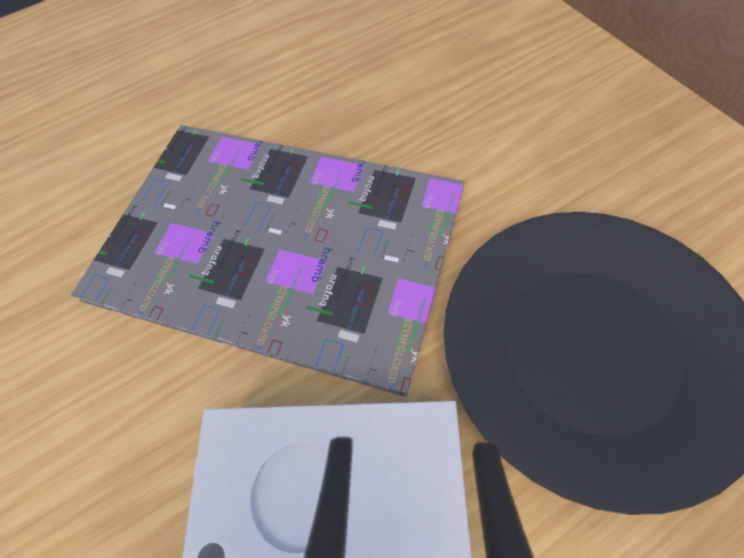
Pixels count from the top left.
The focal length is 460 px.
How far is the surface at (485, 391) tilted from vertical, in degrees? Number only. 71
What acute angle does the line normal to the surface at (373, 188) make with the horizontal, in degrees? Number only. 90
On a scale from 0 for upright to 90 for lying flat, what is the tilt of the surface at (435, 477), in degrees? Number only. 90
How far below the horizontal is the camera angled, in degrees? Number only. 63
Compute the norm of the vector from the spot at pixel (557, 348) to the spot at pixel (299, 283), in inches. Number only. 7
